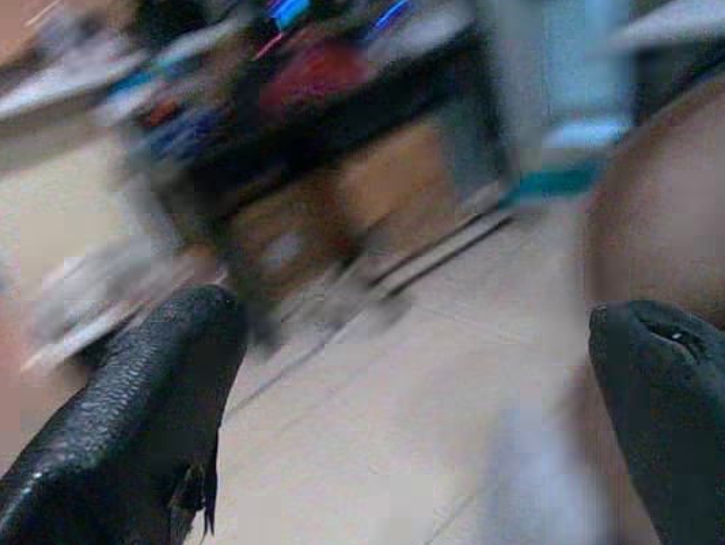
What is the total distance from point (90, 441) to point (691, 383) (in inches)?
2.89

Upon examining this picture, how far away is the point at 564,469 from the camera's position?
66.2 cm

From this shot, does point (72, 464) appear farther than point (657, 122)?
No

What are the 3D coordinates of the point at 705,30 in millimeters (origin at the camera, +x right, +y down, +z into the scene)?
(597, -420, 946)

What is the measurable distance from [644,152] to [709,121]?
0.097 metres

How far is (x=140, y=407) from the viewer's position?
0.065 meters

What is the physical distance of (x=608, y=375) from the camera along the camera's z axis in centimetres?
9.5

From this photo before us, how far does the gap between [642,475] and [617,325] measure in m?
0.024

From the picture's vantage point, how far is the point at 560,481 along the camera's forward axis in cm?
64.5

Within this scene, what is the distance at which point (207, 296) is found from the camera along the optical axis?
9.1cm

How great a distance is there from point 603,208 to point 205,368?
793 millimetres

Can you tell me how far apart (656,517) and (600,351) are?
1.14 inches

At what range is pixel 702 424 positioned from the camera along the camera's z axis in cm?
6.8

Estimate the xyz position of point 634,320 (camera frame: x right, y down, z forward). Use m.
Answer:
(0.044, 0.008, 0.087)

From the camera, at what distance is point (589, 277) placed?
2.588 feet

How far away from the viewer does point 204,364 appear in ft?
0.265

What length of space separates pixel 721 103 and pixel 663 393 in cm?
88.5

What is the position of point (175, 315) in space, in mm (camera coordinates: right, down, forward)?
(-27, 6, 82)

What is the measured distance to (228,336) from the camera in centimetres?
9.1

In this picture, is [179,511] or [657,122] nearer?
[179,511]
